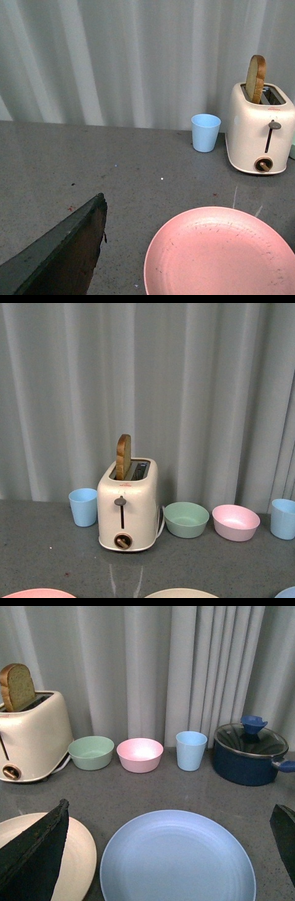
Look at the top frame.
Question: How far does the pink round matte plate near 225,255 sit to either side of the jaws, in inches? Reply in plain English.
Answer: Measured sideways from the fingers, the position of the pink round matte plate near 225,255 is 2 in right.

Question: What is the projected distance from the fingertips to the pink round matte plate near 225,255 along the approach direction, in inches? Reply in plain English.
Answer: Ignoring sideways offset, the pink round matte plate near 225,255 is ahead of the fingertips along the gripper's pointing direction by 7 in.

